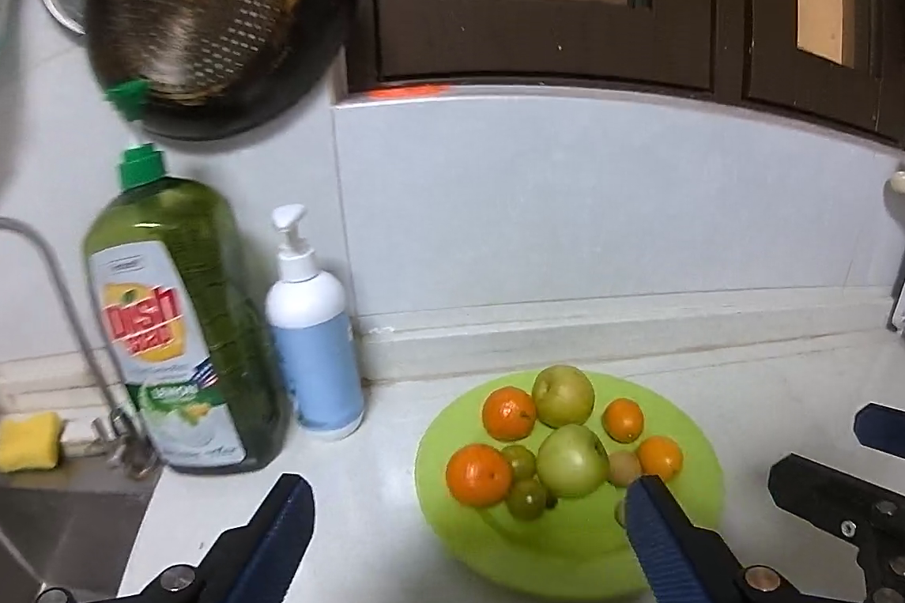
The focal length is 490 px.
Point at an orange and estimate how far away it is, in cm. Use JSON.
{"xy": [477, 473], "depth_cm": 29.7}
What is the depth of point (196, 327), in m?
0.276
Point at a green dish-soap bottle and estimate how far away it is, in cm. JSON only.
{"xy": [182, 327], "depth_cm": 27.2}
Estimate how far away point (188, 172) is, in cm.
33.3
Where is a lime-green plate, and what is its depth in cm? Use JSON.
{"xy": [564, 555], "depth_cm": 27.9}
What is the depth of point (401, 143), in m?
0.354
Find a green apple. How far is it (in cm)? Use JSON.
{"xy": [560, 391], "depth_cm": 35.9}
